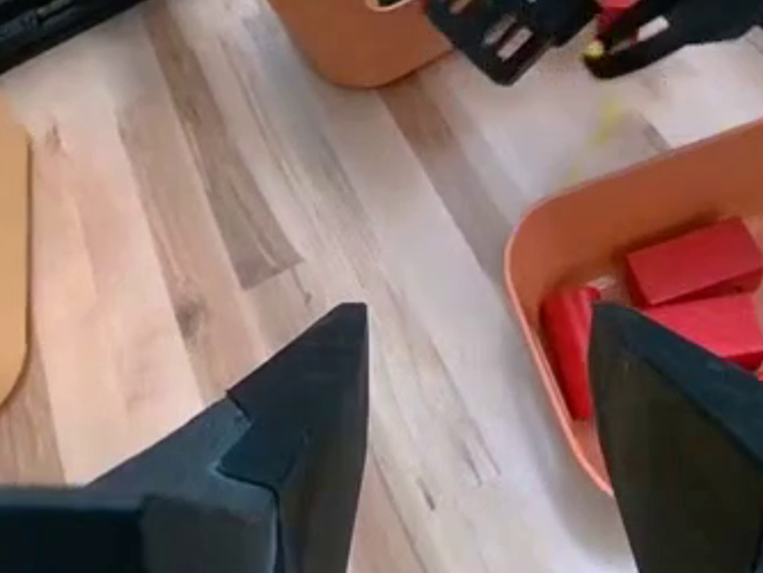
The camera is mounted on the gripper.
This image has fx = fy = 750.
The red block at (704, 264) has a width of 0.032m.
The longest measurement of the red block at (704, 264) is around 0.063m.
